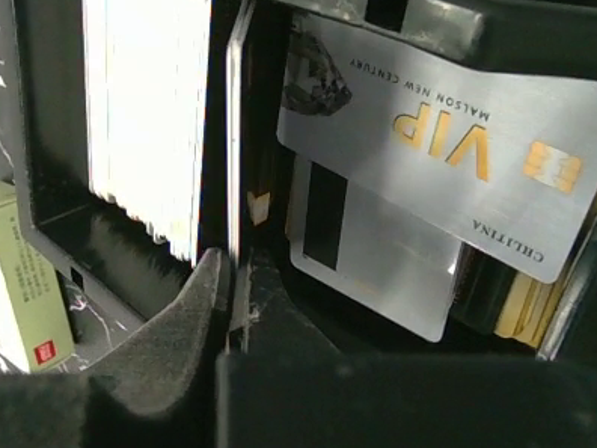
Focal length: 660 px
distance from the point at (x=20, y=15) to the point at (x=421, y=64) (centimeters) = 11.9
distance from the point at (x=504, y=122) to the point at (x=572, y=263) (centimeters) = 3.2
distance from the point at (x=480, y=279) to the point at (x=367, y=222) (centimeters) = 3.0
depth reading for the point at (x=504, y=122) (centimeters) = 13.1
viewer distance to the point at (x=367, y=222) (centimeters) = 16.6
